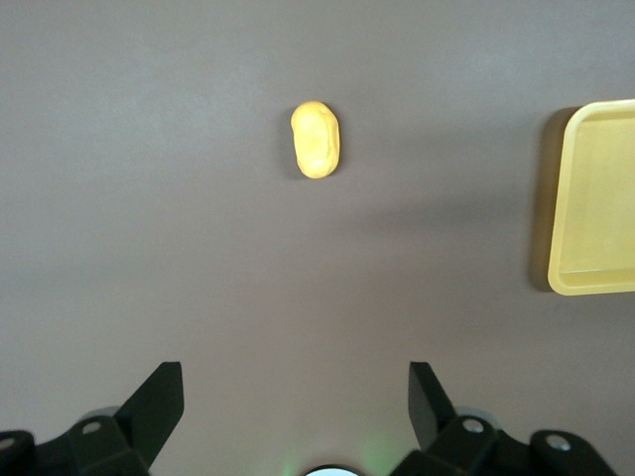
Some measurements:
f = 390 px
What's the depth of the potato in this frame, in cm? Digits only.
Answer: 45
Find the real distance, not the image one, between the tray at (556, 279) and the potato at (317, 141). Use cm. Digits only.
Answer: 39
Ignore everything else; how wide is the potato, in cm? Digits only.
Answer: 5
How much length does the potato have, in cm? Digits only.
Answer: 9
